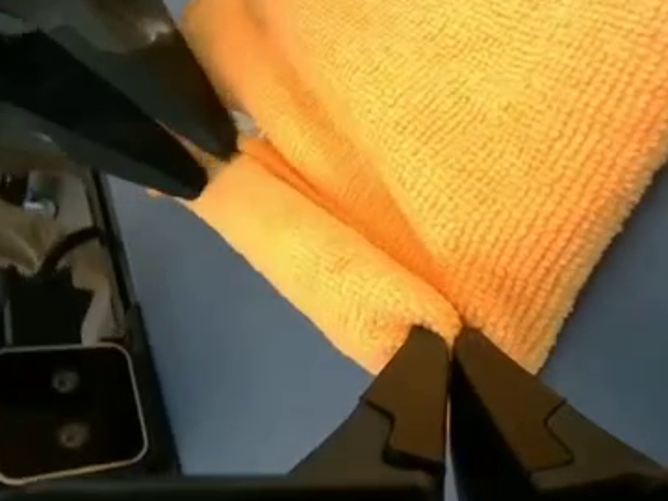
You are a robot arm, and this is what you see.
**Quick one: depth of point [51, 156]?**
approx. 0.183m

**Point [238, 36] is how far from the camera?**
approx. 0.171m

**is point [323, 218] further away than 0.06m from cam**
yes

**Find the distance between point [477, 307] and the camera.**
approx. 0.113m

